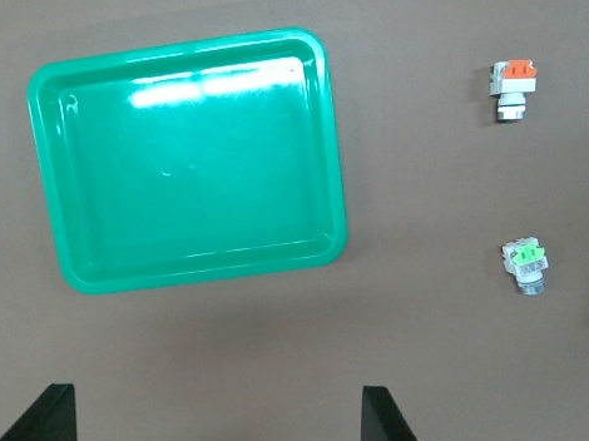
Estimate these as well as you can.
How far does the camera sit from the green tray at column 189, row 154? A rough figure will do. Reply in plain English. The estimated depth of the green tray at column 189, row 154 from the camera is 57 centimeters.
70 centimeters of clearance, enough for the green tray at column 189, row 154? yep
